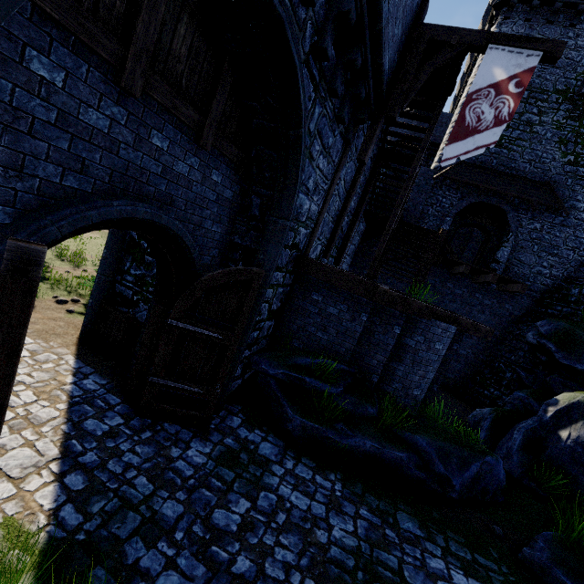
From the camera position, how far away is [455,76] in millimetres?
8039

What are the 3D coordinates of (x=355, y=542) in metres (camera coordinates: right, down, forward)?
(0.97, 3.83, 4.46)

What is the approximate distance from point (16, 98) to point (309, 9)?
3819 mm

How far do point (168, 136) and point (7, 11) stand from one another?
2516 millimetres

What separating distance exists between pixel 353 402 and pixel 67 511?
558 cm

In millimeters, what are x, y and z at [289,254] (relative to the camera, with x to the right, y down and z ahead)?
(-57, -948, 7312)

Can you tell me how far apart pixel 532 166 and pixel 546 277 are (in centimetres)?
579

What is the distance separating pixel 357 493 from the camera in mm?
5500

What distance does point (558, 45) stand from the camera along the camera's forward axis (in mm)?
6383

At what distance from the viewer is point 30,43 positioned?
244 centimetres

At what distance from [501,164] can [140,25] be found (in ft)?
59.8

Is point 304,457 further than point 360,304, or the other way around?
point 360,304

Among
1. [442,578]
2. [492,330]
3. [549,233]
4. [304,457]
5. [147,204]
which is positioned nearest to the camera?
[147,204]

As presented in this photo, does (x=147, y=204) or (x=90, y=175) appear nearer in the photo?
(x=90, y=175)

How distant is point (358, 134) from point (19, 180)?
26.4ft

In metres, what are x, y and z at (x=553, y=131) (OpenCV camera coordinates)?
(13.22, -8.10, 14.77)

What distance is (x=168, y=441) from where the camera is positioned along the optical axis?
17.7 feet

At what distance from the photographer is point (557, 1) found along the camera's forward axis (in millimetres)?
14352

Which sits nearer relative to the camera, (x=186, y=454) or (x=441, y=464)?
(x=186, y=454)

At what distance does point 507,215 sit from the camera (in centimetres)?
1536

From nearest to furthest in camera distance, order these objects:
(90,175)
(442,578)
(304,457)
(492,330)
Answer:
(90,175) → (442,578) → (304,457) → (492,330)

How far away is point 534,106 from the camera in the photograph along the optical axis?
15.0 metres

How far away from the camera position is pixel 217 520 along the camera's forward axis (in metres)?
4.31
